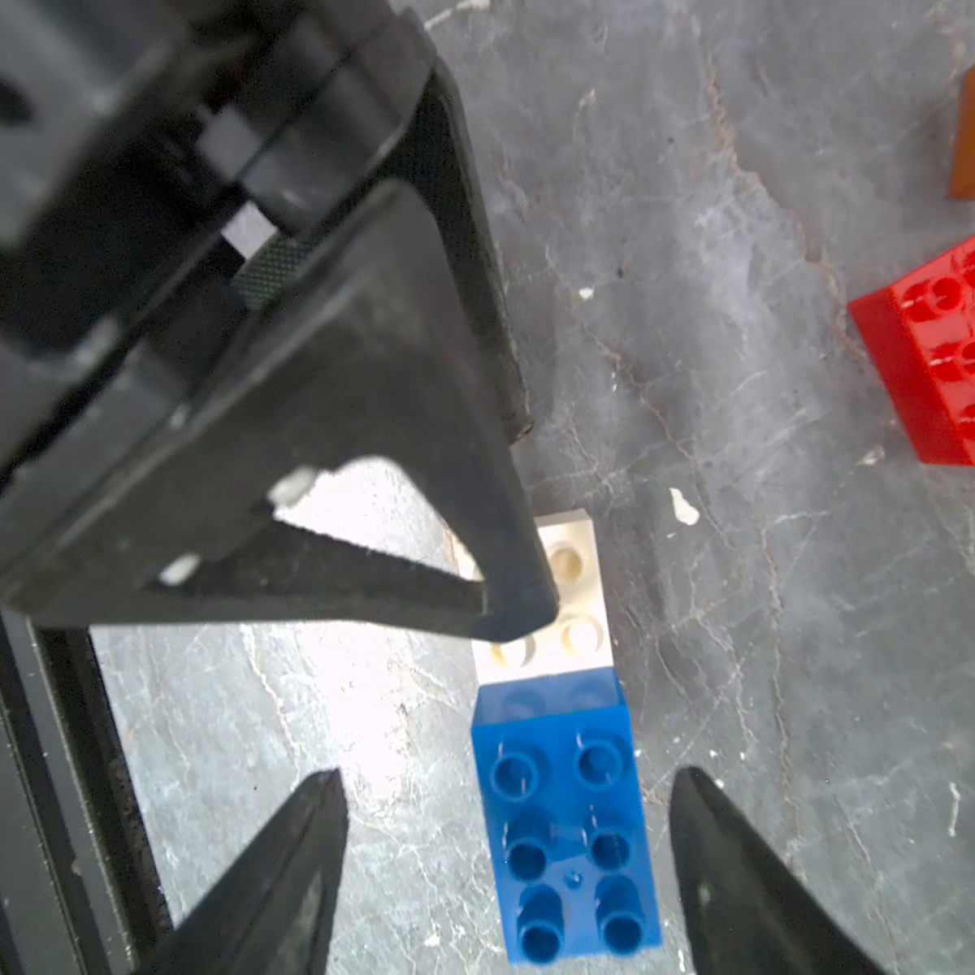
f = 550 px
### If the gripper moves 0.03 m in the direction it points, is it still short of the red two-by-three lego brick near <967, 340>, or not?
yes

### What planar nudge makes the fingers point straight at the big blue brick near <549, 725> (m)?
0.008 m right and 0.001 m up

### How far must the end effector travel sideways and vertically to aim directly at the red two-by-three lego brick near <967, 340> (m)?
0.110 m right and 0.059 m up

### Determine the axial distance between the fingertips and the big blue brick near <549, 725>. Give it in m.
around 0.014 m

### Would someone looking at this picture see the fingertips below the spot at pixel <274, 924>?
no

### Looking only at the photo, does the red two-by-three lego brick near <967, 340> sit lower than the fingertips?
no

